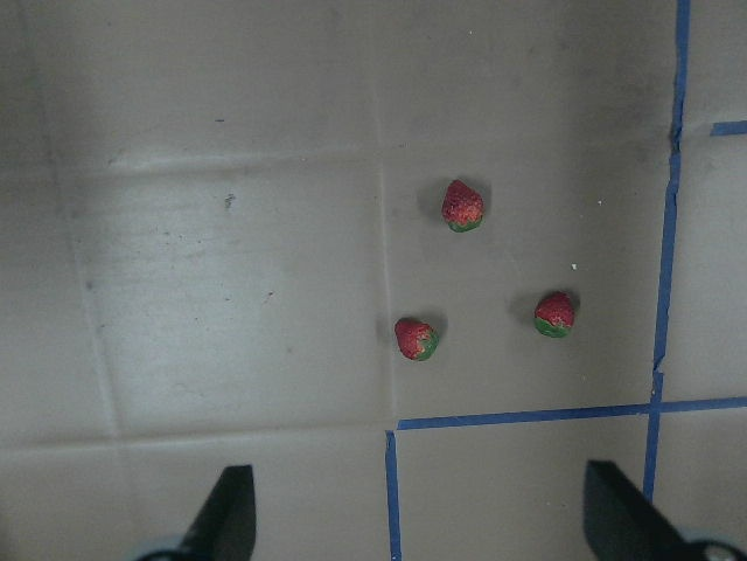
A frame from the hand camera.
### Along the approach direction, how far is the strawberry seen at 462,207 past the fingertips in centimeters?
25.4

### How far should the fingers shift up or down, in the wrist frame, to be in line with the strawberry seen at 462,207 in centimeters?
8.8 up

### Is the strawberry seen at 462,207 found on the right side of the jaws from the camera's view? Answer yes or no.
Yes.

